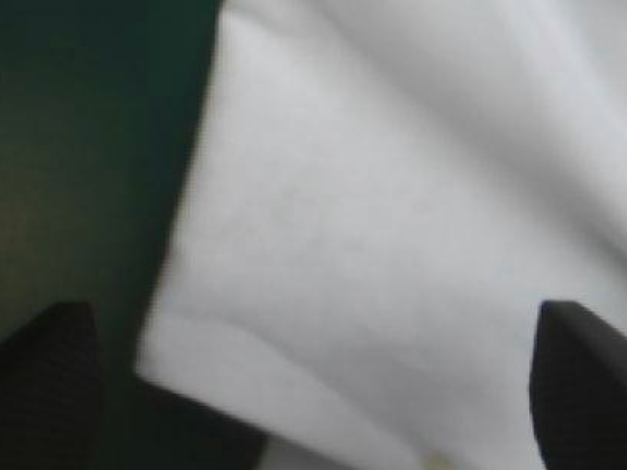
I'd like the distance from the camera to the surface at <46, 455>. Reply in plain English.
From the viewpoint of this photo, the surface at <46, 455> is 10.4 cm away.
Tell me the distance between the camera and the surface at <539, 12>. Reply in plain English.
The surface at <539, 12> lies at roughly 16.0 cm from the camera.
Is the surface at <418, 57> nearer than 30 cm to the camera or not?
Yes.
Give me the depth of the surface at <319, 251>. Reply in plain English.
The z-distance from the camera to the surface at <319, 251> is 16.5 cm.
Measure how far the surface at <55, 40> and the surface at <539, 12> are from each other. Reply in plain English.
The distance of the surface at <55, 40> from the surface at <539, 12> is about 10.6 cm.
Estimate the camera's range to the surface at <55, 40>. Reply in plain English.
From the viewpoint of this photo, the surface at <55, 40> is 16.4 cm away.
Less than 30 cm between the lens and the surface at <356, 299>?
Yes.
